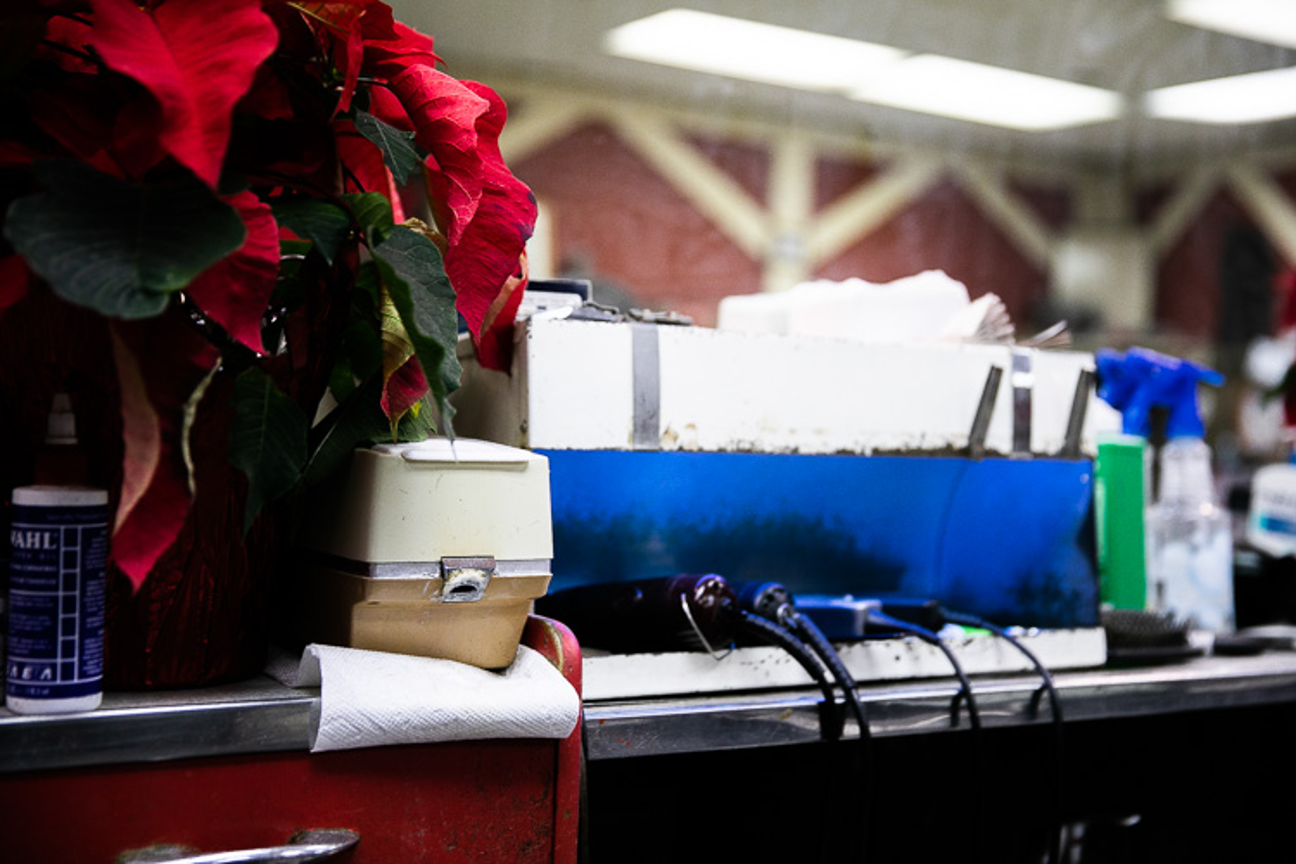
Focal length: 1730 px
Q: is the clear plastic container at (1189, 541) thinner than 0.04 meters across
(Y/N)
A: N.
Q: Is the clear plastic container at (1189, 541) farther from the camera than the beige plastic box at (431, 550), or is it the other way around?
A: The clear plastic container.
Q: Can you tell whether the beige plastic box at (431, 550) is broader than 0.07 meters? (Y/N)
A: Y.
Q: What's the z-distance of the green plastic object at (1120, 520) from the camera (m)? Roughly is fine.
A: 1.4 meters.
